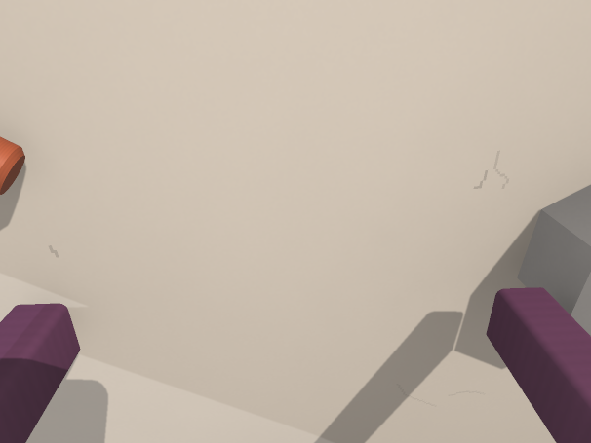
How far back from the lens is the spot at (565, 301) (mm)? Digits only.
85
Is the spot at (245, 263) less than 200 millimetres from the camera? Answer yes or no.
yes
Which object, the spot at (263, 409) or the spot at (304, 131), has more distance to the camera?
spot at (263, 409)
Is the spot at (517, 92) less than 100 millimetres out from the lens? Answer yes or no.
yes
